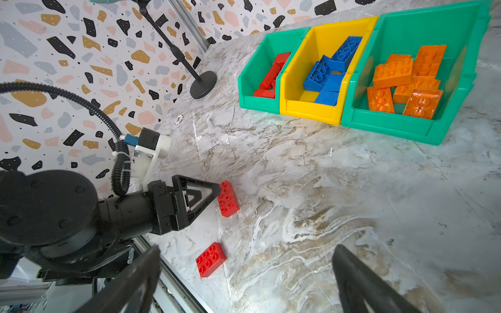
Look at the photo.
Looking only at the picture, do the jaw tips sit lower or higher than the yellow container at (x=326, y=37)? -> lower
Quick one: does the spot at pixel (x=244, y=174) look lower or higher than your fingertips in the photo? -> higher
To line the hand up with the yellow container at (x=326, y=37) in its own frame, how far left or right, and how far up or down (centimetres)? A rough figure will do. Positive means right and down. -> [16, -13]
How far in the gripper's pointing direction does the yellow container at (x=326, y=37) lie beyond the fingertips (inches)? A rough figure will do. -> 14
